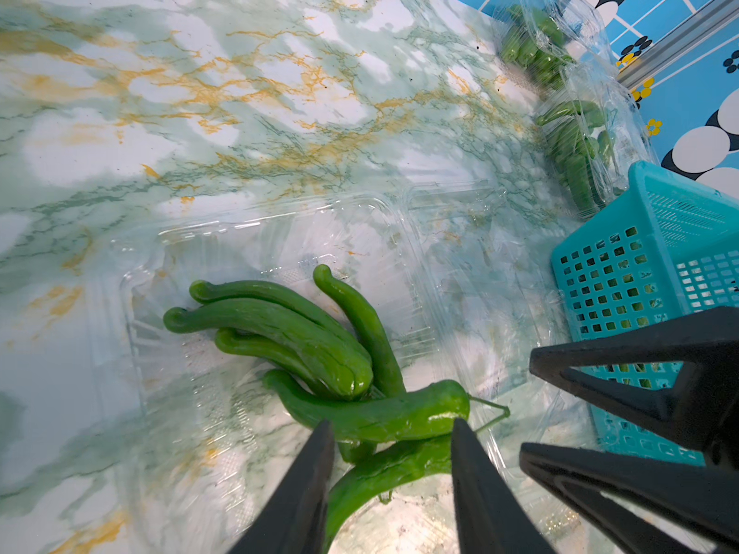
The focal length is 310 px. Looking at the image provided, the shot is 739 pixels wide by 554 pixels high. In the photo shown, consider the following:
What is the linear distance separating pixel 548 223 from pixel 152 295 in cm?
36.4

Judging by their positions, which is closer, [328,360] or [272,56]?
[328,360]

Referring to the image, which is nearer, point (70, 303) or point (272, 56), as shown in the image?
point (70, 303)

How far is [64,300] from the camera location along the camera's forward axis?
0.490 ft

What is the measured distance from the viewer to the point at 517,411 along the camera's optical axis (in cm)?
24.9

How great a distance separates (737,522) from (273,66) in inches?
12.14

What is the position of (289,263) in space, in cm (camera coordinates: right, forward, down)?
(-4.9, 19.9, -0.9)

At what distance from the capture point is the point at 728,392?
119mm

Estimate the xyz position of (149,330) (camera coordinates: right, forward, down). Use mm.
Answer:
(-107, 160, 24)

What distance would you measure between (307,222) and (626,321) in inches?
10.53

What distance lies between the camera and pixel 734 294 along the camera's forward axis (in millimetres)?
367

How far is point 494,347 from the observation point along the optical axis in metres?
0.26

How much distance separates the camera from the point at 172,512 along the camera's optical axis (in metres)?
0.15

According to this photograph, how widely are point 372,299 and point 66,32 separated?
22.7 centimetres

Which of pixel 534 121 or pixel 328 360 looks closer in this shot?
pixel 328 360

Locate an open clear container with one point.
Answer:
(264, 229)

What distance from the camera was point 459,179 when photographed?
0.29 m

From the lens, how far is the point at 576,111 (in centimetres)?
34.9
